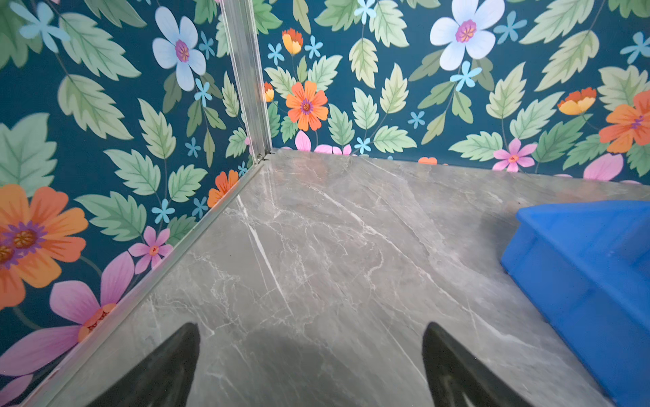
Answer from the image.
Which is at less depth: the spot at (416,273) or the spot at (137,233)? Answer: The spot at (416,273), I think.
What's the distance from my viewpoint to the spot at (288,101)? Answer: I'd estimate 46.2 cm.
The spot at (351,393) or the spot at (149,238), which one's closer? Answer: Pretty sure it's the spot at (351,393).
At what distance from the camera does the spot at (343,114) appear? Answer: The spot at (343,114) sits about 43.9 cm away.
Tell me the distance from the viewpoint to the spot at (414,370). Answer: That's 17.2 cm.
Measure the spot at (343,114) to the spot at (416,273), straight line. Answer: Just about 31.0 cm.
